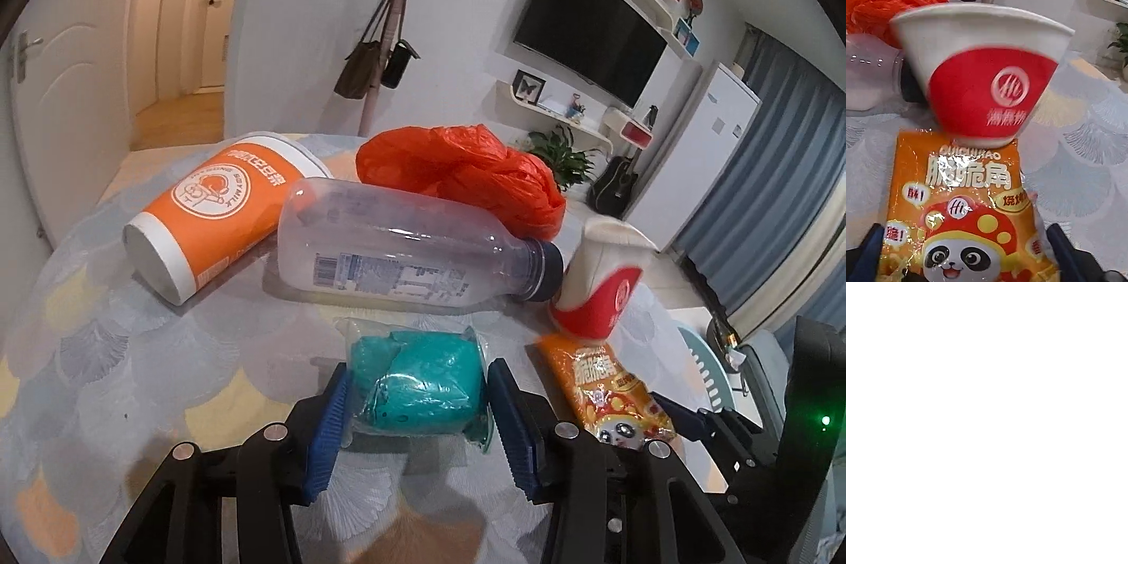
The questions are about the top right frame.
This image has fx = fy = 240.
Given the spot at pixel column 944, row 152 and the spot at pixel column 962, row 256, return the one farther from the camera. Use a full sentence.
Of the spot at pixel column 944, row 152 and the spot at pixel column 962, row 256, the one sitting further away is the spot at pixel column 944, row 152.
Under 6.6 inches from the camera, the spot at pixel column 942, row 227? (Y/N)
Y
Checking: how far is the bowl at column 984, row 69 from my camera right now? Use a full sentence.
Relative to the camera, the bowl at column 984, row 69 sits at a depth of 4.4 inches.
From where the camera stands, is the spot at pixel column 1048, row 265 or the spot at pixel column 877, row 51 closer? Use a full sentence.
Between the spot at pixel column 1048, row 265 and the spot at pixel column 877, row 51, the lens is nearest to the spot at pixel column 1048, row 265.
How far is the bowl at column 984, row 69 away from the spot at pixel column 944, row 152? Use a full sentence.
A string stretched from the bowl at column 984, row 69 to the spot at pixel column 944, row 152 would measure 2.0 inches.
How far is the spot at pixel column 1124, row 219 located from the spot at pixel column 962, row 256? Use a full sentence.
Going straight from the spot at pixel column 1124, row 219 to the spot at pixel column 962, row 256 covers 3.9 inches.
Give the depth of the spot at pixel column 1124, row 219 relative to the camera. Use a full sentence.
The estimated depth of the spot at pixel column 1124, row 219 from the camera is 4.9 inches.
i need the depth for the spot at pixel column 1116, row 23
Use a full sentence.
The picture puts the spot at pixel column 1116, row 23 at a depth of 58.5 inches.
